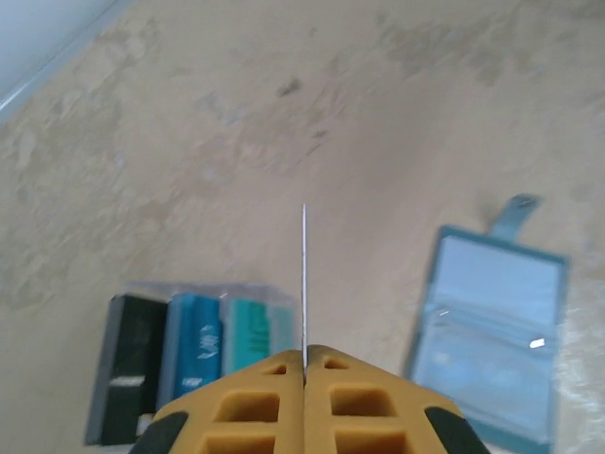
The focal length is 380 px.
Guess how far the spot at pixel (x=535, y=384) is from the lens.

about 277 millimetres

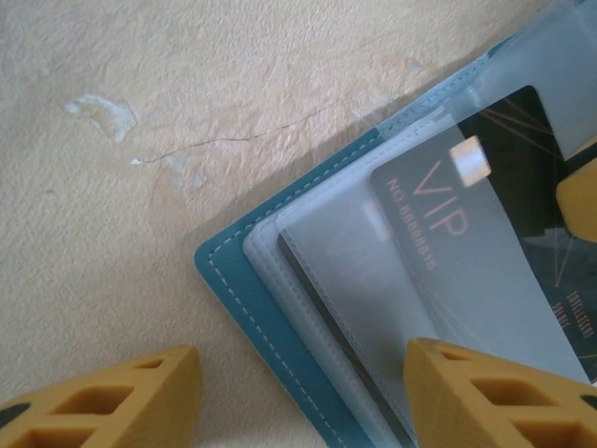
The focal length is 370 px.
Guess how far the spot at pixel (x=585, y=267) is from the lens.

about 109 millimetres

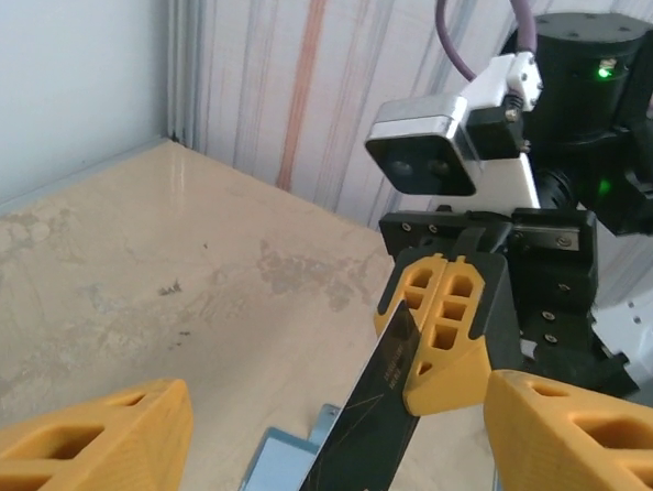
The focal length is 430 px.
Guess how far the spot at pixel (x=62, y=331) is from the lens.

about 472 millimetres

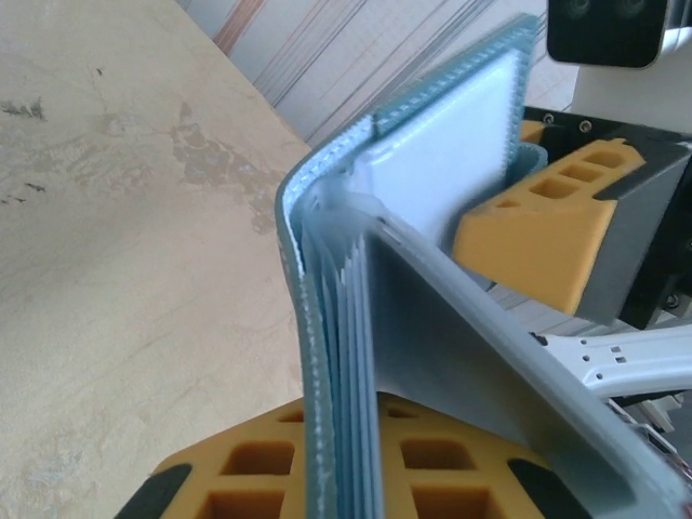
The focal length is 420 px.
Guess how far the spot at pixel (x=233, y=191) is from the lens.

about 453 millimetres

